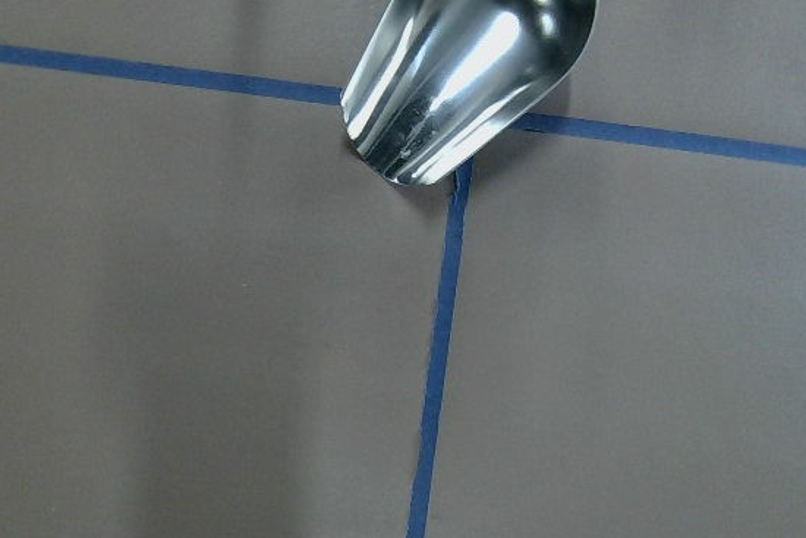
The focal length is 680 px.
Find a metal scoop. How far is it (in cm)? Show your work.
Location: (479, 34)
Endpoints: (385, 11), (541, 96)
Apparent size = sqrt((541 - 385)^2 + (96 - 11)^2) = 178 px
Real size ≈ 9.0 cm
Depth = focal length * real size / apparent size = 680 * 9.0 / 178 = 34.4 cm
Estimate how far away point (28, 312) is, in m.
0.38
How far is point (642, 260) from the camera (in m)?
0.38
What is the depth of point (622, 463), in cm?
37.6
